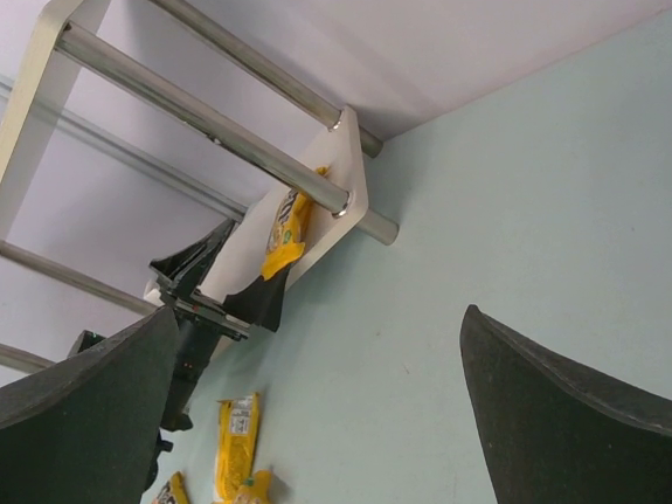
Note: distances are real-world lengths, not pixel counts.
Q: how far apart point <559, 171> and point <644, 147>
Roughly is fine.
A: 60 mm
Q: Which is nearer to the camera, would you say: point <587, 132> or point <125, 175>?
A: point <587, 132>
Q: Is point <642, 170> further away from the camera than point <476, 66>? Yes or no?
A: no
